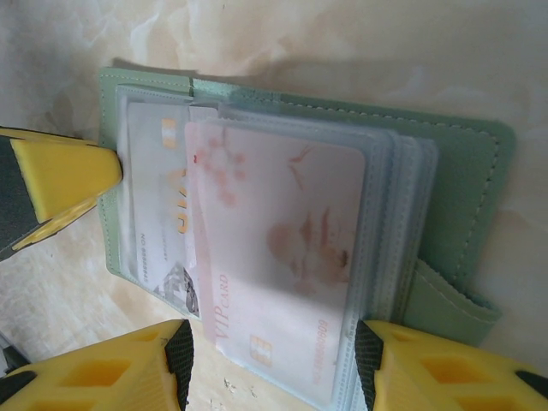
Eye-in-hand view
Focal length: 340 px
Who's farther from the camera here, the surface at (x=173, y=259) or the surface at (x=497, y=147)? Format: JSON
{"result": "surface at (x=173, y=259)"}
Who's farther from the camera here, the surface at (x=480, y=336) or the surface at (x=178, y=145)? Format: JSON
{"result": "surface at (x=178, y=145)"}
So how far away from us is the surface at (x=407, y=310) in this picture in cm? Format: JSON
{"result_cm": 9.0}
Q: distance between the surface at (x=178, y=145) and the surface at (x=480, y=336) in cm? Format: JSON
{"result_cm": 11.3}
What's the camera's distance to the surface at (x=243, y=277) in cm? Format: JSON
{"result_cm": 10.7}
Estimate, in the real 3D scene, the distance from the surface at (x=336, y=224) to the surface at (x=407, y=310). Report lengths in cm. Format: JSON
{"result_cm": 3.2}
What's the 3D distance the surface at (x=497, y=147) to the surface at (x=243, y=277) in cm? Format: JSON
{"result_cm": 7.7}
